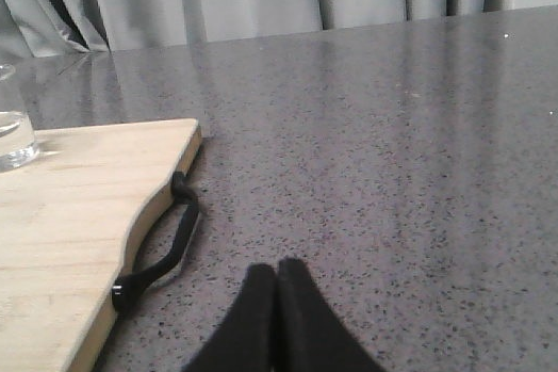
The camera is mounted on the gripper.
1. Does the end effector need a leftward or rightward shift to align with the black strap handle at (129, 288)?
left
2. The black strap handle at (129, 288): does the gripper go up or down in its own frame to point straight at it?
down
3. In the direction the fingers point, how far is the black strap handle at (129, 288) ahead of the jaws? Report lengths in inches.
3.7
